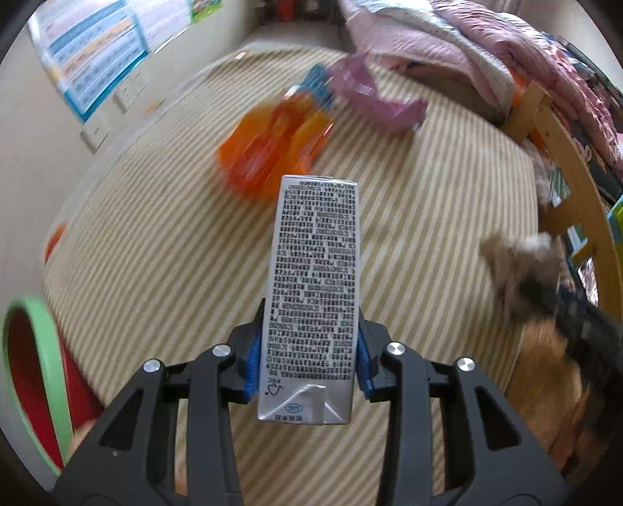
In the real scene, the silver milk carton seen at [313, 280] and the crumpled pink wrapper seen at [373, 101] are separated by 20.9 cm, point to point.
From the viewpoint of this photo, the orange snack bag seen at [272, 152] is 17.2 cm away.
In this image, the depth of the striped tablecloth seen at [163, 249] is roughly 17.4 cm.
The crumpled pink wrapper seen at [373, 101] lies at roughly 21.0 cm from the camera.
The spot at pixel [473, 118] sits 25.5 cm from the camera.
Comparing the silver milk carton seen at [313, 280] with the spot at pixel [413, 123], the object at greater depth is the spot at pixel [413, 123].
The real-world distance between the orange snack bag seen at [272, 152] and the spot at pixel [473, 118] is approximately 30.6 cm.
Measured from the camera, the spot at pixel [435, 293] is 16.3 cm away.
